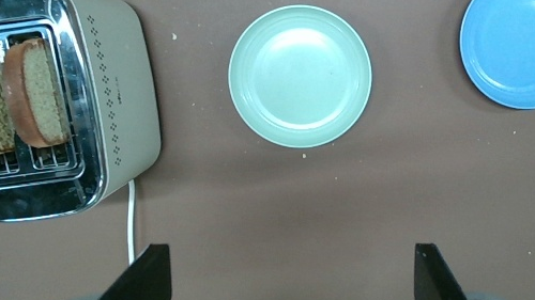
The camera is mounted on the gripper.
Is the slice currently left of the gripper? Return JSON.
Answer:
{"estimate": true}
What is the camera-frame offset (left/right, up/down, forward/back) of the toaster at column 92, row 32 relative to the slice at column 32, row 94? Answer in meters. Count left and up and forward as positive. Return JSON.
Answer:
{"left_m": -0.028, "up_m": 0.066, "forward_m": 0.052}
